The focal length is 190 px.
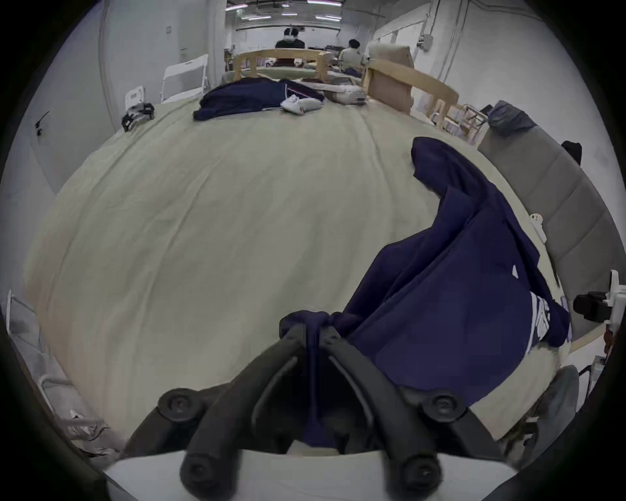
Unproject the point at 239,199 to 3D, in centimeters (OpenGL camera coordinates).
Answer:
(-8.6, 6.1, -20.1)

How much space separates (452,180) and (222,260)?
1.267ft

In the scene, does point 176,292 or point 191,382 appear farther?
point 176,292

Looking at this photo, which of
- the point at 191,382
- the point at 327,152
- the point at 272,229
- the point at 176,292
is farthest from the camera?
the point at 327,152

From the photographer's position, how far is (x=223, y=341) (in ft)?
0.39

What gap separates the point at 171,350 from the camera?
10.6 centimetres

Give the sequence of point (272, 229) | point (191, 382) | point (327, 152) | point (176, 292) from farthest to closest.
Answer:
point (327, 152) → point (272, 229) → point (176, 292) → point (191, 382)

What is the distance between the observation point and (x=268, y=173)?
23.2cm

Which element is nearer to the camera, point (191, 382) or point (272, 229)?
point (191, 382)

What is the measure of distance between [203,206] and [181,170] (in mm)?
116

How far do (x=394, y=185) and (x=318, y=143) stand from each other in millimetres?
154

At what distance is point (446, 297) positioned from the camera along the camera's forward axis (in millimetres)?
157

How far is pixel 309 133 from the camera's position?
0.32 m

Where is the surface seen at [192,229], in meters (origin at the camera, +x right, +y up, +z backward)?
(-0.129, 0.023, -0.171)

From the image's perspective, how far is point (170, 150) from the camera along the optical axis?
0.26m

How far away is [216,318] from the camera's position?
0.421ft

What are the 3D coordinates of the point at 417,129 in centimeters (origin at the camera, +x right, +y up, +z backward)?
(37.3, 43.4, -50.2)

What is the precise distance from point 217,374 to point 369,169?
0.32 m

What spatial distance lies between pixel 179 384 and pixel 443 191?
42.8cm

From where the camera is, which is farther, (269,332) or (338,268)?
(338,268)

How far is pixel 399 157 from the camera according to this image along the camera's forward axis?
320 mm

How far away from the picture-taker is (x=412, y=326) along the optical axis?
0.482 feet

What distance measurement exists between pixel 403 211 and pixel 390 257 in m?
0.09
